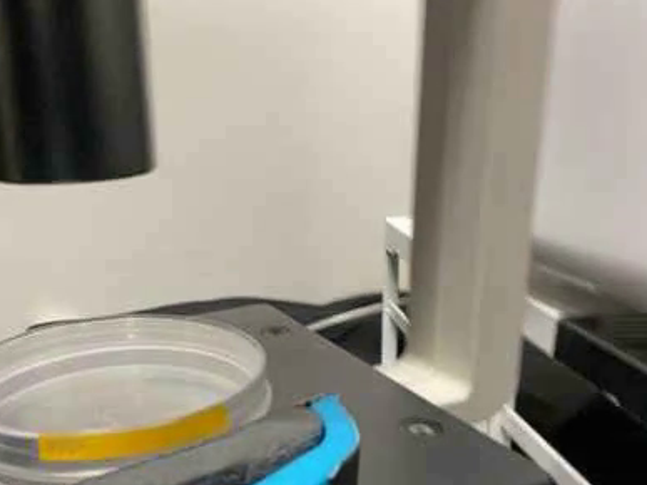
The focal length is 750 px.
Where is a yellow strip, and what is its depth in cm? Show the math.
Position in the image: (131, 437)
Edge pixels: (38, 453), (231, 421)
Size in the image = √((231 − 38)² + (453 − 421)²) = 196 px
Physical size ≈ 5.0 cm
Depth = focal length × physical size / size in the image = 750 × 5.0 / 196 = 19.1 cm
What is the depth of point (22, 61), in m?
0.17
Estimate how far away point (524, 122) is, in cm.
24.1
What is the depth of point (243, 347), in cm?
22.5
